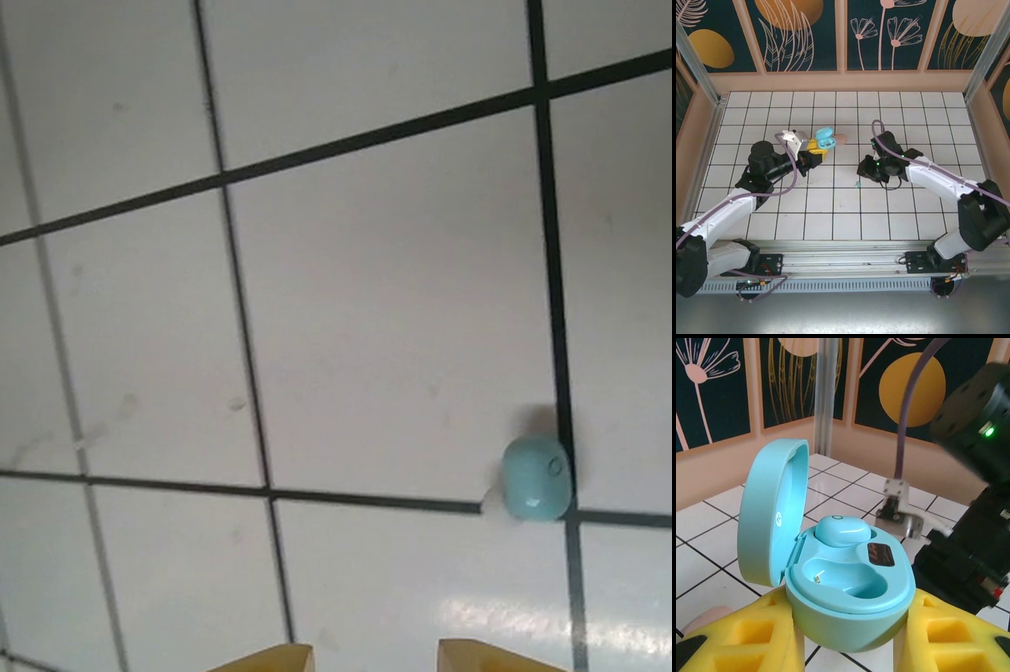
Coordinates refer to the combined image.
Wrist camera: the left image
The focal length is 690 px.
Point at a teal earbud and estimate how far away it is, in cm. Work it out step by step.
Position in the image: (536, 477)
Edges: (534, 434), (534, 521)
Span in the image = 521 - 434 = 87 px
Actual span ≈ 2.1 cm
Distance from the camera = focal length * actual span / span in the image = 690 * 2.1 / 87 = 16.7 cm
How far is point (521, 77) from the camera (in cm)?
15.6
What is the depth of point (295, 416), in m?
0.215
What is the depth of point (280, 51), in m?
0.189
